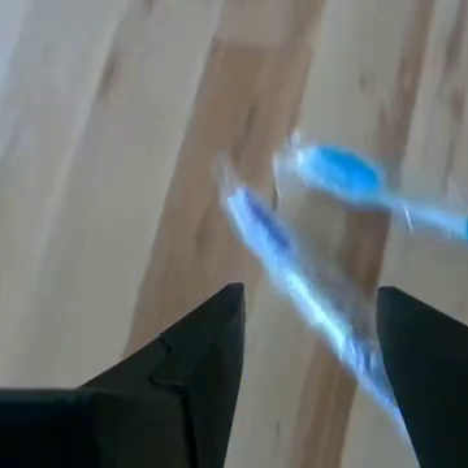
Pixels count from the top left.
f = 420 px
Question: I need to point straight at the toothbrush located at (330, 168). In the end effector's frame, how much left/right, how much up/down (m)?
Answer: 0.011 metres to the right, 0.027 metres up.

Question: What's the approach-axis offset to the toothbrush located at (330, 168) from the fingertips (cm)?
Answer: 5.6 centimetres.

